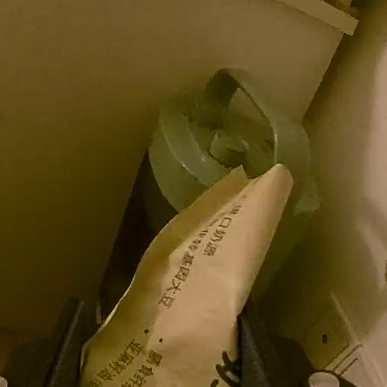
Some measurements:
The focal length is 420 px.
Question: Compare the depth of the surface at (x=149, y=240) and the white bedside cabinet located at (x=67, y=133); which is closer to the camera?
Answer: The surface at (x=149, y=240) is the nearer one.

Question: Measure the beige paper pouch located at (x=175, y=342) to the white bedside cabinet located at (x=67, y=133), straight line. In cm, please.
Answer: Somewhere around 46.6 centimeters.

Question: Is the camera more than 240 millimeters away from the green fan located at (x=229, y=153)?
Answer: yes

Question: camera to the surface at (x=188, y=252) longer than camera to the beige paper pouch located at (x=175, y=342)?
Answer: yes

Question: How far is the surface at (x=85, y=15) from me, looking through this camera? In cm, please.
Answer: Looks like 44.2 centimeters.

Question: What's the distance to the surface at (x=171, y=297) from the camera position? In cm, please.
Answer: About 11.9 centimeters from the camera.

